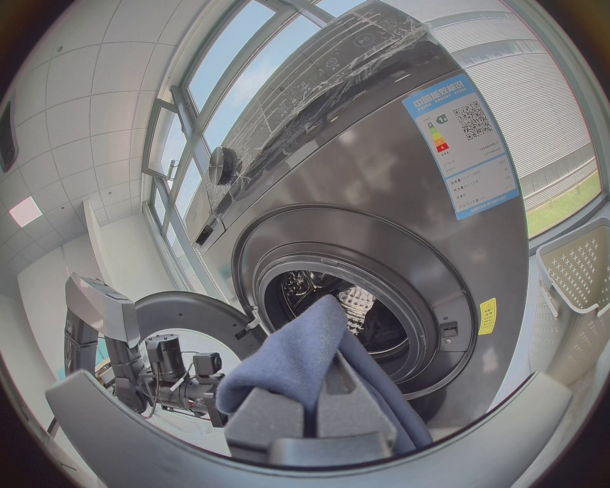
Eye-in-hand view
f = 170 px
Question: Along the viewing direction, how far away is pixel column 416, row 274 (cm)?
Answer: 15.1 cm.

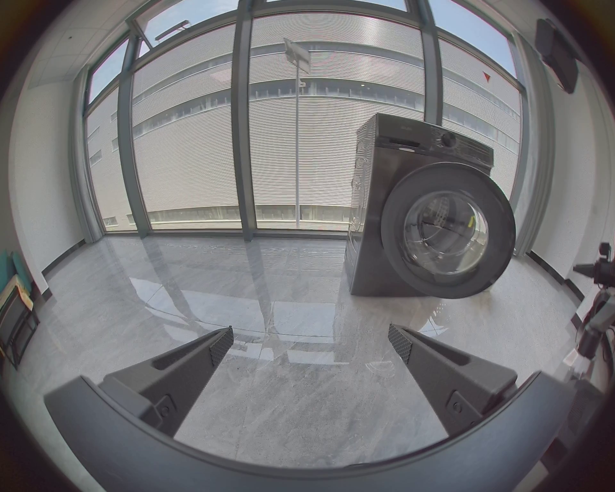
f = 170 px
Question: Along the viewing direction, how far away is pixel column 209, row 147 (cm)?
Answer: 115.9 cm.

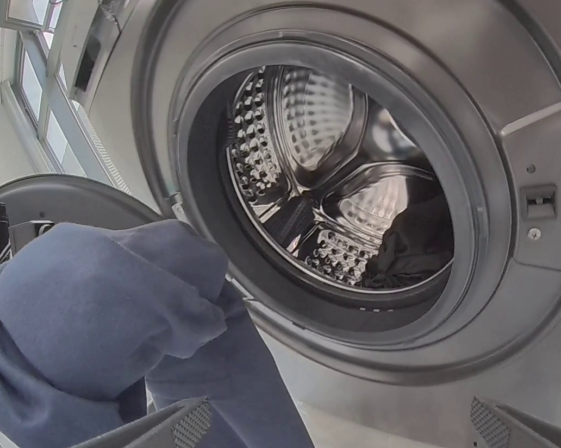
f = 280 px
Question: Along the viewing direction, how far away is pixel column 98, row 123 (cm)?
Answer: 38.0 cm.

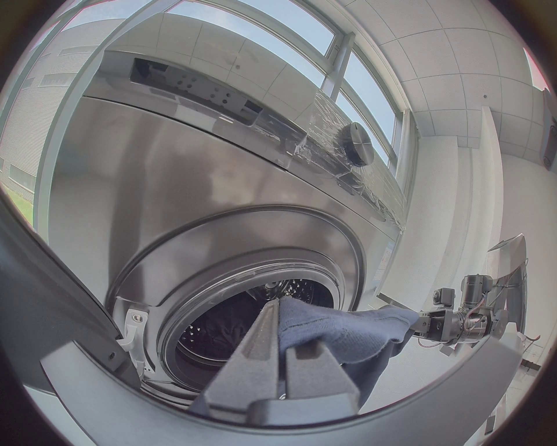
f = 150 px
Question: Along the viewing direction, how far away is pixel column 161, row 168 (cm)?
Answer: 9.0 cm.

